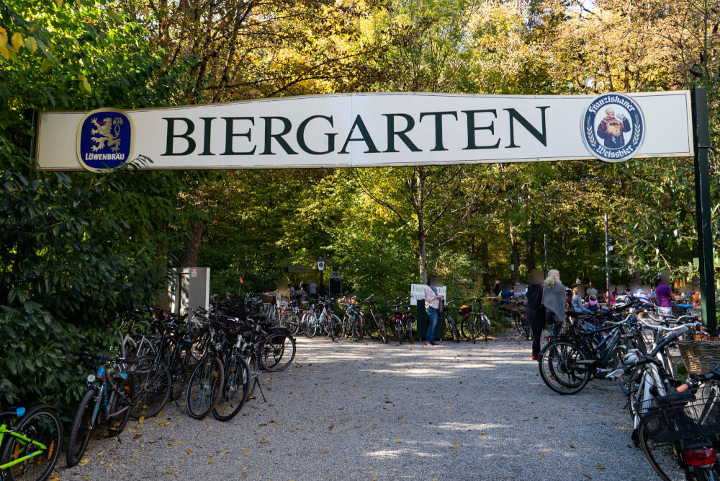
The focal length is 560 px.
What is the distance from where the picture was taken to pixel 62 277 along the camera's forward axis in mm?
4590

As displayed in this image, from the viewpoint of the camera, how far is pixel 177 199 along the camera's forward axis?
8297 mm

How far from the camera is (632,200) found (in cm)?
1933

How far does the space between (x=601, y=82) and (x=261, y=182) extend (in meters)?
14.0

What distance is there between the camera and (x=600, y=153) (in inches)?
215

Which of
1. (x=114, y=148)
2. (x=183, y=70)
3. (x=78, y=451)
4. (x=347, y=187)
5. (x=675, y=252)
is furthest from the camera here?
(x=675, y=252)

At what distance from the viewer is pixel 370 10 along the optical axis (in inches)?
511

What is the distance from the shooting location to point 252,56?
13.6 metres

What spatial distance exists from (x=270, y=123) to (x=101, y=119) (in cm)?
177

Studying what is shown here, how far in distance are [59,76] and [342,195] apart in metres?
14.1

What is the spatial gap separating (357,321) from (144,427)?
28.1 ft

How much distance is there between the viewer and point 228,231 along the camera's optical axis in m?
26.9

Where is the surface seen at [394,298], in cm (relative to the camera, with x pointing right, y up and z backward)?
(92, -158, -1504)

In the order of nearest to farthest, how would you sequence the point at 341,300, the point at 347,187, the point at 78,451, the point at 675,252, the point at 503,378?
the point at 78,451 → the point at 503,378 → the point at 341,300 → the point at 347,187 → the point at 675,252

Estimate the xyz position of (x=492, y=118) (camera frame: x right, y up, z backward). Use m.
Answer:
(1.34, 1.23, -5.61)

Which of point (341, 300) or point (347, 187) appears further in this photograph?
point (347, 187)

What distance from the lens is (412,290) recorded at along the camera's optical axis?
44.9ft

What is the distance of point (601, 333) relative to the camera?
25.5ft

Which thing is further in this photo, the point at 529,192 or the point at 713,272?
the point at 529,192

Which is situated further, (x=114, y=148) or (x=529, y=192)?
(x=529, y=192)

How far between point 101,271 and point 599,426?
205 inches

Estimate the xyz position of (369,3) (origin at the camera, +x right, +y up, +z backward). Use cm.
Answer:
(20, 514, -1211)

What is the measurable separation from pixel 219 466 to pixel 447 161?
11.6 feet
